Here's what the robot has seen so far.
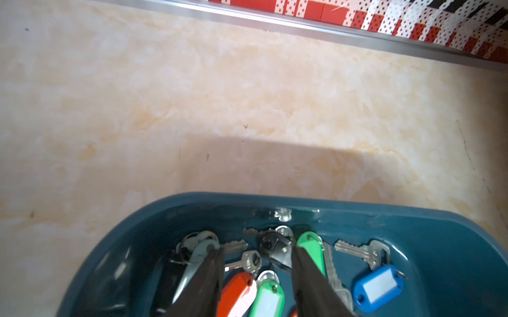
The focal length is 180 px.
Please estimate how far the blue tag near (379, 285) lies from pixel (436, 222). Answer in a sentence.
As the crow flies, the blue tag near (379, 285) to pixel (436, 222) is 7.1 centimetres.

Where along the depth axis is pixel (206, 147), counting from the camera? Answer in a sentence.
The camera depth at pixel (206, 147) is 16.8 centimetres.

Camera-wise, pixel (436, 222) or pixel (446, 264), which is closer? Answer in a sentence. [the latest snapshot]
Of pixel (436, 222) and pixel (446, 264), the shallower in depth is pixel (436, 222).

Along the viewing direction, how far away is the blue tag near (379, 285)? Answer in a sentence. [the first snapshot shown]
Along the camera's viewing axis, the blue tag near (379, 285) is 14.8 centimetres out.

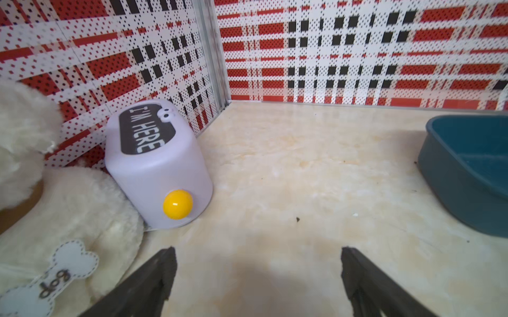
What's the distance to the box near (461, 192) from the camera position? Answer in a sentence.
The image puts the box near (461, 192) at a depth of 20.2 centimetres.

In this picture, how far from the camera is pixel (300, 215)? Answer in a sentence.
The distance from the camera to pixel (300, 215) is 24.4 centimetres.

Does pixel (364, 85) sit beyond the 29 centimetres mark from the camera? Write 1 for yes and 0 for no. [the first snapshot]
0

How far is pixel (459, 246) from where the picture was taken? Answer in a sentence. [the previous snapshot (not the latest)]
Pixel (459, 246) sits 12.4 centimetres from the camera.

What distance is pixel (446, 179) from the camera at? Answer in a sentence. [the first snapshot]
Pixel (446, 179) sits 20.4 centimetres from the camera.

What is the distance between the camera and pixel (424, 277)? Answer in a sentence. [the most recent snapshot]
The distance between the camera and pixel (424, 277) comes out to 17.9 centimetres.

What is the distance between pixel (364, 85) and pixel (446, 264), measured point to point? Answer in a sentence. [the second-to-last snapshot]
The Euclidean distance from pixel (364, 85) to pixel (446, 264) measures 18.8 centimetres.

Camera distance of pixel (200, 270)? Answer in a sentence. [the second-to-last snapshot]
The distance from the camera to pixel (200, 270) is 7.7 centimetres.

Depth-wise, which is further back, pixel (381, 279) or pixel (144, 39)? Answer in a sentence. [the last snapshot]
Of pixel (381, 279) and pixel (144, 39), the more distant from the viewpoint is pixel (144, 39).

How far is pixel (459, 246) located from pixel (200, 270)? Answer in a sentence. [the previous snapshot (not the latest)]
From pixel (459, 246) to pixel (200, 270) it is 17.4 centimetres.

